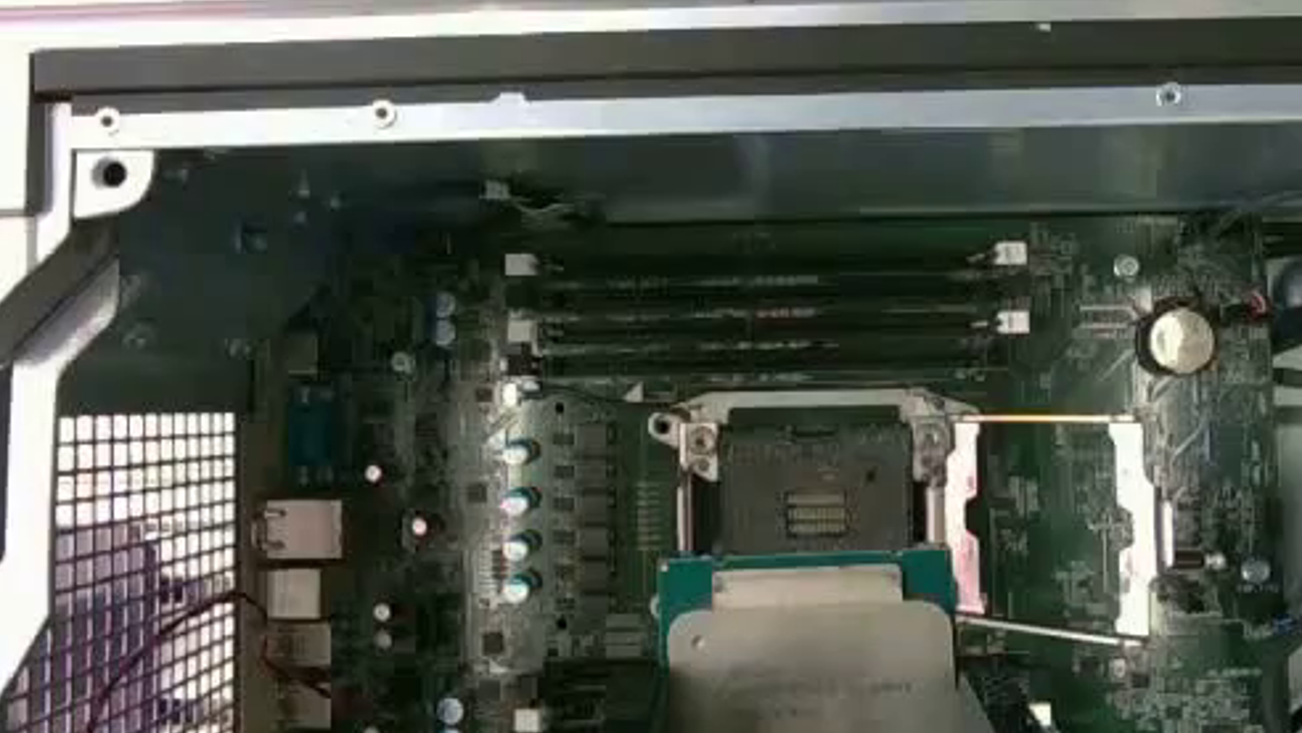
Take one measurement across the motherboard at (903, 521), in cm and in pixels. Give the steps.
Physical size: about 28.1 cm
Edge pixels: (342, 521), (1276, 521)
Size in the image = 1276 - 342 = 934 px
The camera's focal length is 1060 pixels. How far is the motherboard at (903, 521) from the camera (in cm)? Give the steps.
Distance = focal length * physical size / size in the image = 1060 * 28.1 / 934 = 31.9 cm
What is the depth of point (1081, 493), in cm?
32.3
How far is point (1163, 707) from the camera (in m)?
0.318
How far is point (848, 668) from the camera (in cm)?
16.1
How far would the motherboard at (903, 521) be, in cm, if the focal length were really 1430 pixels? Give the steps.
Distance = focal length * physical size / size in the image = 1430 * 28.1 / 934 = 43.0 cm
